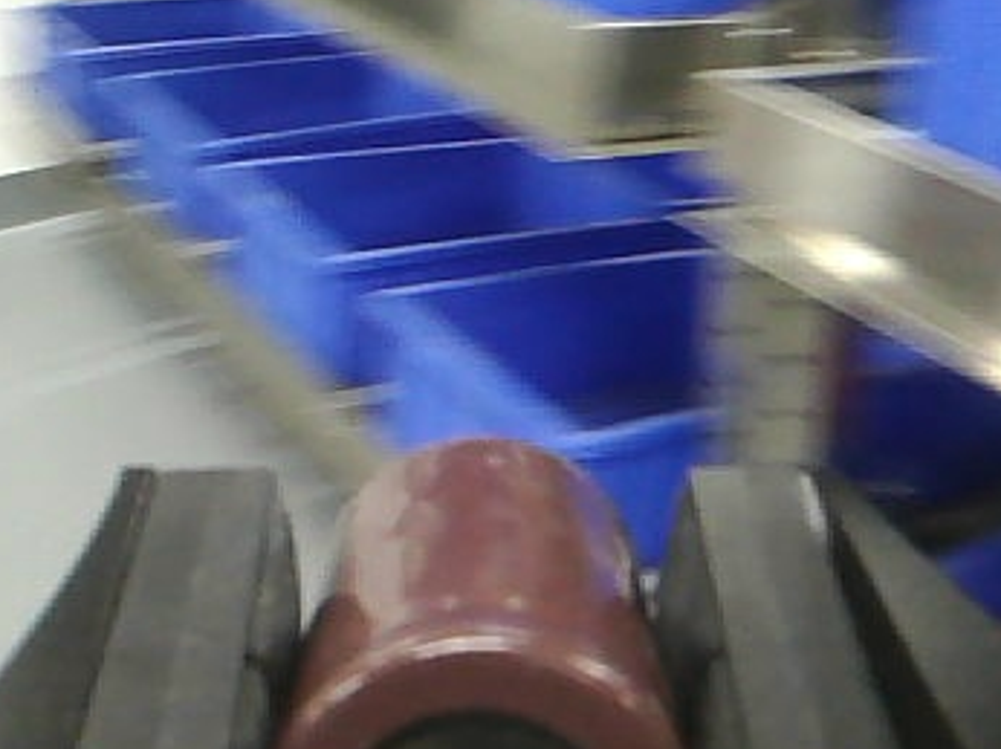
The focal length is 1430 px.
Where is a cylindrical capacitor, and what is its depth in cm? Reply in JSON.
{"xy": [484, 735], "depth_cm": 8.2}
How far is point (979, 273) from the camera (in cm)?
75.5
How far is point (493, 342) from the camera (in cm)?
129.3
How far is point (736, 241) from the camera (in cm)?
99.2
